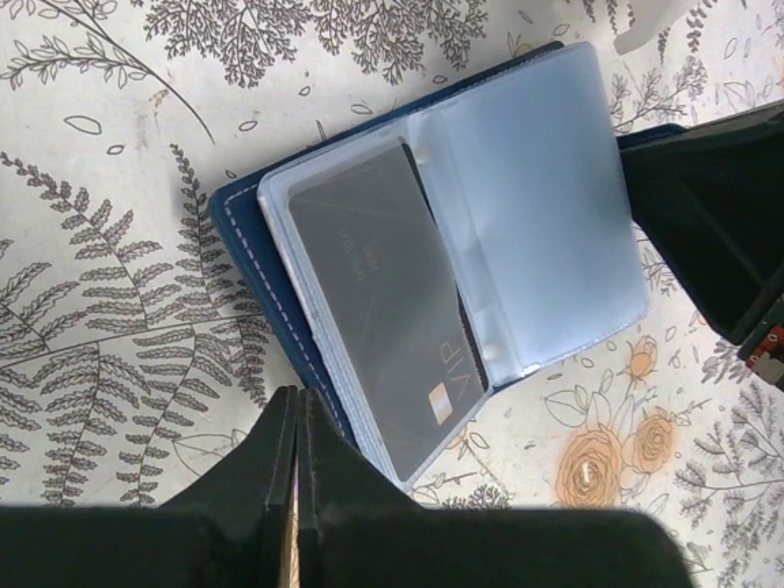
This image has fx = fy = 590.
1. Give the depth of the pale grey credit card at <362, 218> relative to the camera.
0.149 m.
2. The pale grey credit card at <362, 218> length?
That's around 0.081 m.
